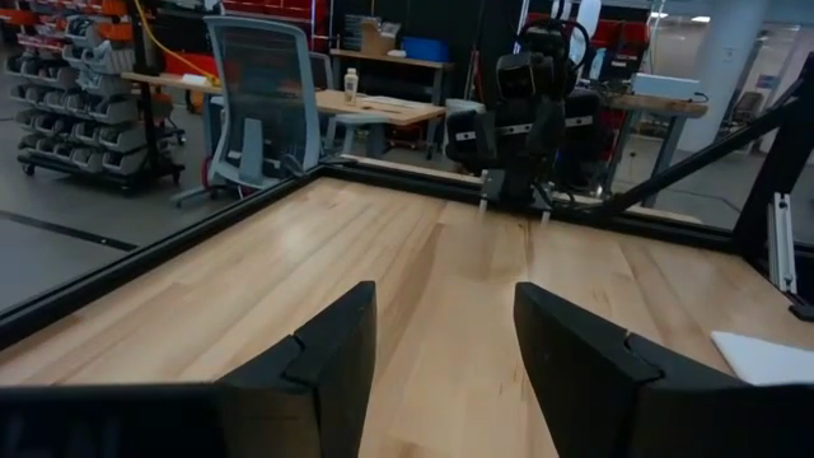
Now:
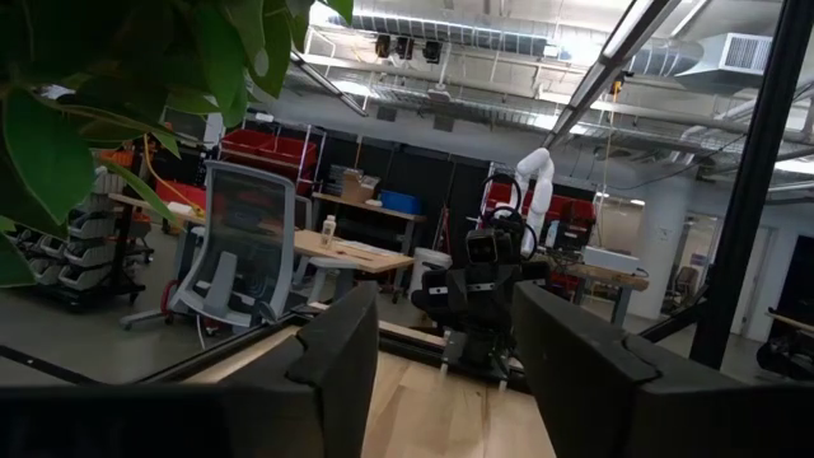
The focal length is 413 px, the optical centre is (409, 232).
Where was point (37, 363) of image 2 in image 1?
[110, 242]
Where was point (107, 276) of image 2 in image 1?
[146, 159]
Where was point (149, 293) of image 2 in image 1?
[189, 171]
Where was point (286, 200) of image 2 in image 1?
[300, 53]
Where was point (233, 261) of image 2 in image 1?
[258, 127]
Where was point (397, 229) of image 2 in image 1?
[425, 81]
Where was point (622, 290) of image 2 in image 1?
[675, 120]
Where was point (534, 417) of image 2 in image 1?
[582, 245]
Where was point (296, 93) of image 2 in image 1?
out of view
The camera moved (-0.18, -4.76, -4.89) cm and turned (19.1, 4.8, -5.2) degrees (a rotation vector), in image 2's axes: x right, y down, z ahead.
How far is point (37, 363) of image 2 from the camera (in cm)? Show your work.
Match in image 1: (110, 242)
Lens distortion: small
With the camera's turn undone = (110, 242) rotated by (-19.1, -4.8, 5.2) degrees = (28, 358)
Parallax in x = 28 − 37 = -9 px, too small to triangulate
Estimated depth ≈ 199.8 cm
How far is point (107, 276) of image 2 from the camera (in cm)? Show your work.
Match in image 1: (146, 159)
Lens distortion: small
With the camera's turn undone = (146, 159) rotated by (-19.1, -4.8, 5.2) degrees = (100, 271)
Parallax in x = 100 − 107 = -7 px, too small to triangulate
Estimated depth ≈ 287.1 cm
